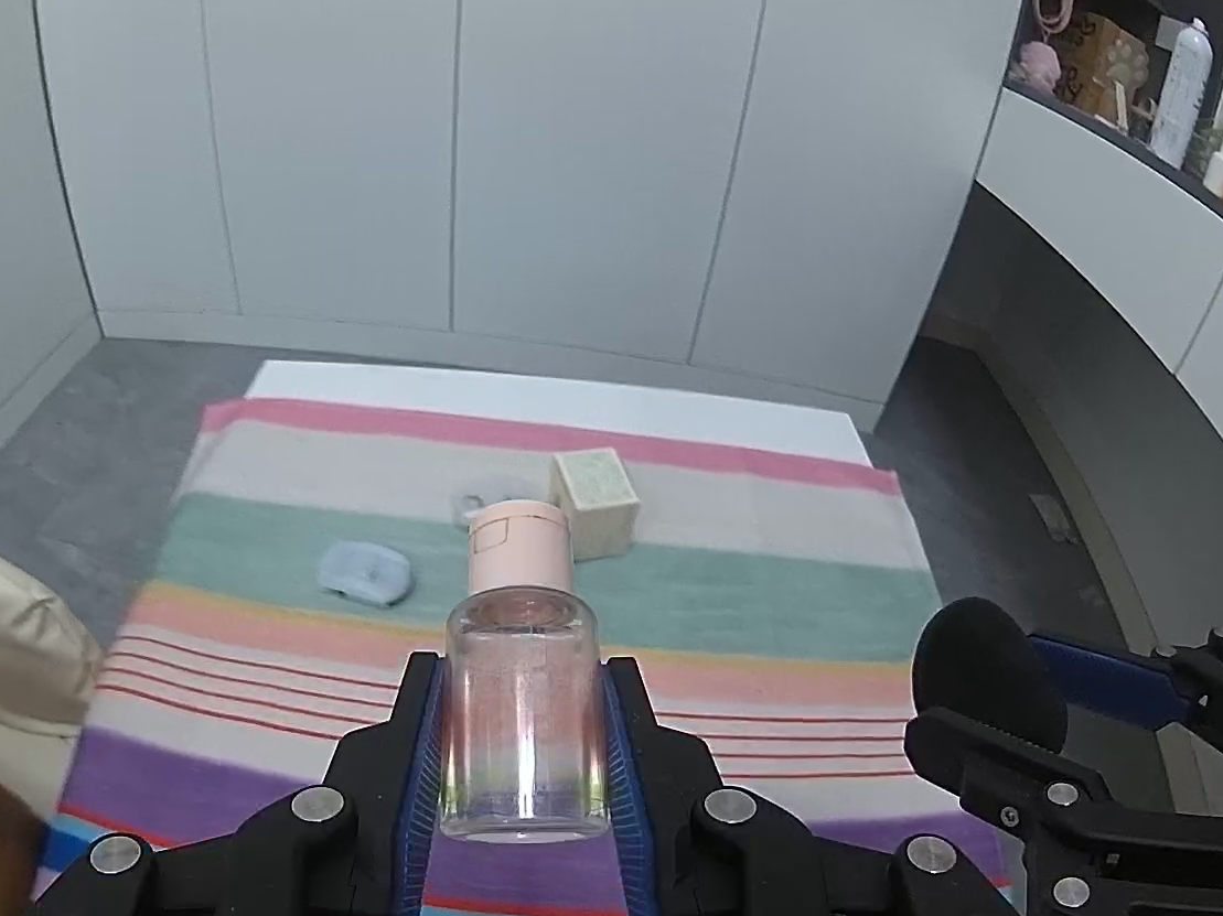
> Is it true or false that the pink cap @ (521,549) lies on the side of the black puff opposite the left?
false
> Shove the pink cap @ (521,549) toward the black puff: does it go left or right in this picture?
right
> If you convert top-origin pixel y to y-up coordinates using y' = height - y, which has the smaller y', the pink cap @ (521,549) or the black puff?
the black puff
